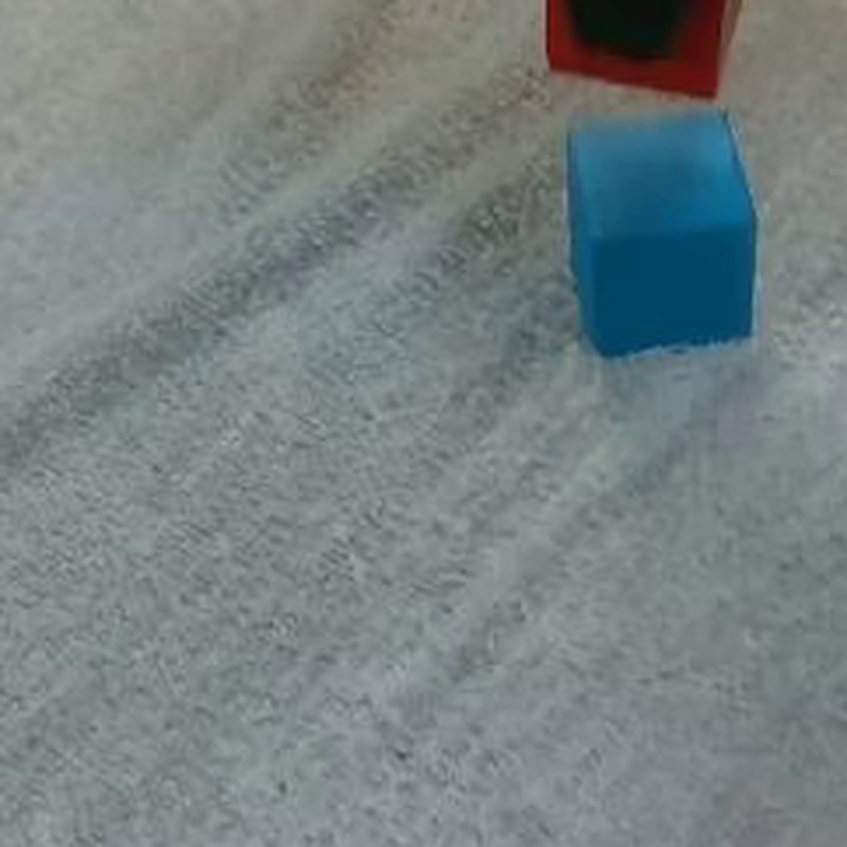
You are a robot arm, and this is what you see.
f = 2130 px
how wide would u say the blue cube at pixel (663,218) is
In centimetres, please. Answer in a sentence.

The estimated width of the blue cube at pixel (663,218) is 4.0cm.

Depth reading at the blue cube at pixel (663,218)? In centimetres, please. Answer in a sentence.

The distance between the lens and the blue cube at pixel (663,218) is 45.5cm.

